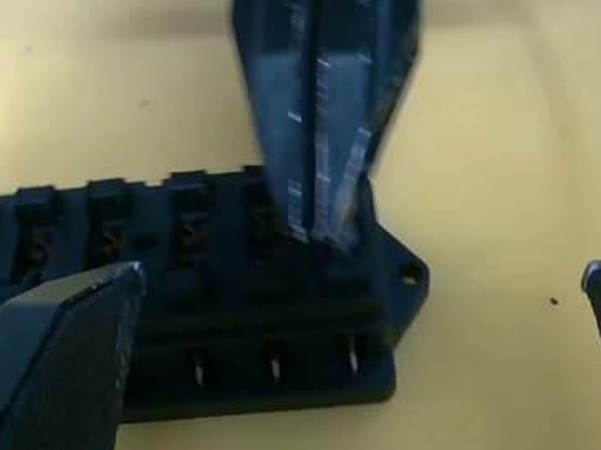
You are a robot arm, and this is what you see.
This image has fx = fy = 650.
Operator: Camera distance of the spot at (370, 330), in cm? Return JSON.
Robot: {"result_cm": 11.6}
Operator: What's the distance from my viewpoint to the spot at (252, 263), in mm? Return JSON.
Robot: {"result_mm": 118}
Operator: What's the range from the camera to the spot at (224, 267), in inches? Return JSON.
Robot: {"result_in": 4.7}
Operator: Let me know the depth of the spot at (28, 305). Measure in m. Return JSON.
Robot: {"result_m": 0.076}
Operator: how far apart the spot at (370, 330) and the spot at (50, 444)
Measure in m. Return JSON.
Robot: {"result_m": 0.062}
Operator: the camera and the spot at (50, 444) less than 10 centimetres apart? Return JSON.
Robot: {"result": true}
